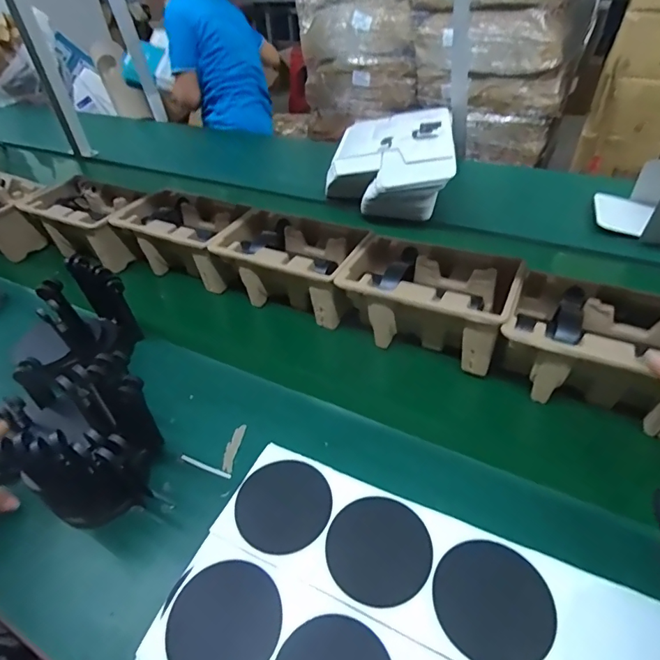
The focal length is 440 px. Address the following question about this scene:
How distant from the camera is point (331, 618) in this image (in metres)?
0.359

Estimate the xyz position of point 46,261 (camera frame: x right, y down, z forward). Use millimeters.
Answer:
(-598, -143, 923)

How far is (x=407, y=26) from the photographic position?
5.470 ft

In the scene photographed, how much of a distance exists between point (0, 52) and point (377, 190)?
6.488ft

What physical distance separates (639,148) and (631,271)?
0.908 metres

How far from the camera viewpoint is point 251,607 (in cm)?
37.5

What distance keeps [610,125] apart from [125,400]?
67.55 inches

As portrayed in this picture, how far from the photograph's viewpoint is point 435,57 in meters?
1.705

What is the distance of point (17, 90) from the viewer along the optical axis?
71.78 inches

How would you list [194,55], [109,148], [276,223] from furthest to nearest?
[194,55] > [109,148] > [276,223]

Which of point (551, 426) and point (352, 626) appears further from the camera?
point (551, 426)

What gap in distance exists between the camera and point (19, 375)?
0.478 metres

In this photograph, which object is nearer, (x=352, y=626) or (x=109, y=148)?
(x=352, y=626)

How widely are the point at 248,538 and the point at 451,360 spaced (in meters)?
0.352

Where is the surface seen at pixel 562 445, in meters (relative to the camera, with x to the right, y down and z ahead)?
(0.269, 0.134, 0.507)

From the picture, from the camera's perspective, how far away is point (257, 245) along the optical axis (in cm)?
69.6

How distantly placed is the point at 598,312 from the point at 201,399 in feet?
1.683

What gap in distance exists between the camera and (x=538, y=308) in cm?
58.1

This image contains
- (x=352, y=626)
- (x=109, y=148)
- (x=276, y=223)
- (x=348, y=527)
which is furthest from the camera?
(x=109, y=148)

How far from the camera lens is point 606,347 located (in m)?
0.475

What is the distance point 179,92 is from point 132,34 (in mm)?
353

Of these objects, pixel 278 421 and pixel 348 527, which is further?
pixel 278 421

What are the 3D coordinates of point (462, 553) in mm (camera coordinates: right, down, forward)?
(119, 200, 391)
